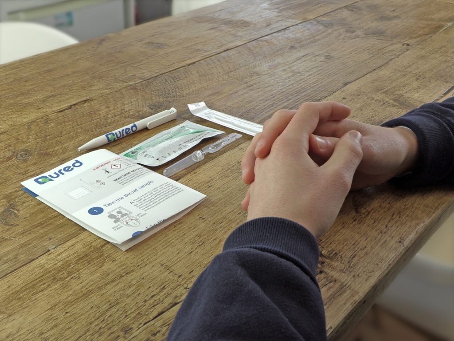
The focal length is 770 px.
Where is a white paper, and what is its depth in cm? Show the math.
Location: (113, 196)
Opposite edges: (23, 182), (193, 206)
Span in the image = sqrt((193 - 23)**2 + (206 - 182)**2) = 172 px
True span ~ 14.8 cm
Depth = focal length * true span / span in the image = 770 * 14.8 / 172 = 66.3 cm
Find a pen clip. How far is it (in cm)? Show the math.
Location: (162, 118)
Opposite edges: (146, 125), (176, 111)
Span in the image = sqrt((176 - 146)**2 + (125 - 111)**2) = 33 px
True span ~ 3.3 cm
Depth = focal length * true span / span in the image = 770 * 3.3 / 33 = 77.0 cm
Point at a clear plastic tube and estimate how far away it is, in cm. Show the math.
Location: (200, 154)
Opposite edges: (163, 174), (239, 133)
Span in the image = sqrt((239 - 163)**2 + (174 - 133)**2) = 86 px
True span ~ 8.0 cm
Depth = focal length * true span / span in the image = 770 * 8.0 / 86 = 71.6 cm
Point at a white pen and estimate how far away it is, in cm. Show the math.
Location: (131, 128)
Opposite edges: (77, 149), (176, 111)
Span in the image = sqrt((176 - 77)**2 + (149 - 111)**2) = 106 px
True span ~ 10.4 cm
Depth = focal length * true span / span in the image = 770 * 10.4 / 106 = 75.5 cm
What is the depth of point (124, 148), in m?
0.733
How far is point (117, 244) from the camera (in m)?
0.616
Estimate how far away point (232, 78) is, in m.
0.885
